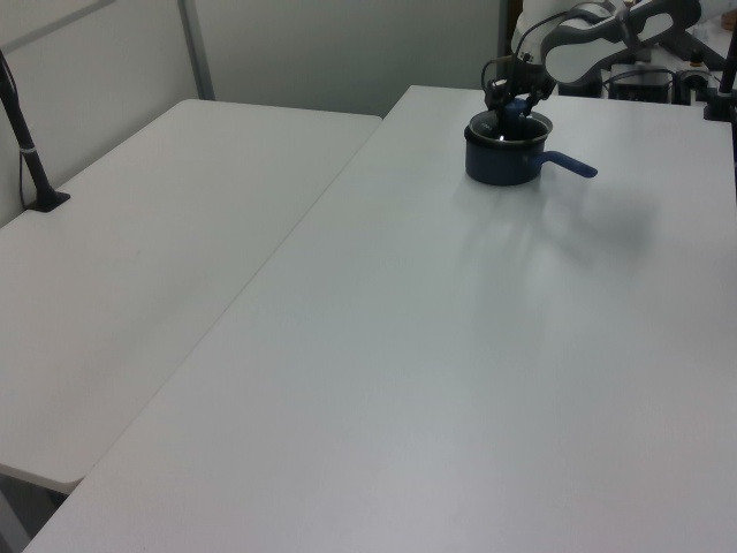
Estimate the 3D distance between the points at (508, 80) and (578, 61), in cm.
24.5
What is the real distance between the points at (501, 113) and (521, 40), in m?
0.193
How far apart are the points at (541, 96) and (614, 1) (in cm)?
28.0
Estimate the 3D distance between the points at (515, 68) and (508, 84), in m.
0.044
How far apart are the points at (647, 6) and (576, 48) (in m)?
0.122
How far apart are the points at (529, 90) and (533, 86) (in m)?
0.019
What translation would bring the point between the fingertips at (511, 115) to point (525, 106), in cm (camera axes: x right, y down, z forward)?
2.8, -1.8, -0.4
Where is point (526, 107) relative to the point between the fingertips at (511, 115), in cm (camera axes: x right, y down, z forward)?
2.9, -1.5, -0.8
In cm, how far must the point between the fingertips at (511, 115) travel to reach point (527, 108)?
3.5
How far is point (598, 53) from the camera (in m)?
1.097
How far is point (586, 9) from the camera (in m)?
1.148
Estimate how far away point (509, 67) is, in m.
1.337
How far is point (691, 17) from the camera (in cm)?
100.1
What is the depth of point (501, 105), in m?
1.403
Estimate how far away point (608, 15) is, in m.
1.145
